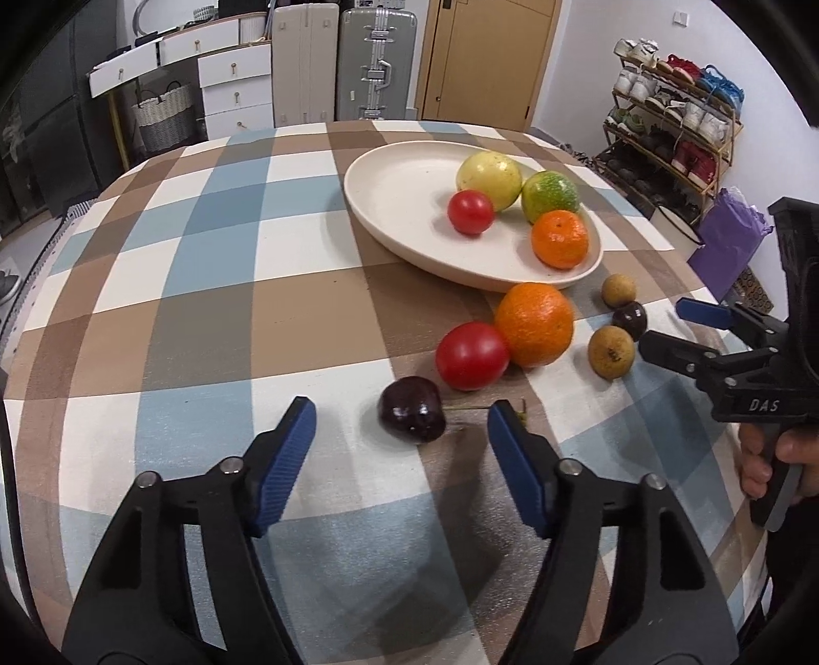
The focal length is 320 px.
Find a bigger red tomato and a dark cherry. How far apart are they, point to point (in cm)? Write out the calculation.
Bigger red tomato: at (472, 356), depth ≈ 14.0 cm
Dark cherry: at (411, 409), depth ≈ 12.7 cm
Difference across the image ≈ 3.5 cm
Depth difference = 14.0 - 12.7 = 1.3 cm
Distance = √(difference across the image² + depth difference²) = √(3.5² + 1.3²) = 3.7 cm
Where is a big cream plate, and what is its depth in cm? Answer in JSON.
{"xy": [400, 205], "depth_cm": 25.0}
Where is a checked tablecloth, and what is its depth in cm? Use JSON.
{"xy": [215, 317], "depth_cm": 16.7}
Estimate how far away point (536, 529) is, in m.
0.063
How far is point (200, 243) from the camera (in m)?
0.208
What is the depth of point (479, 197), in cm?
21.8
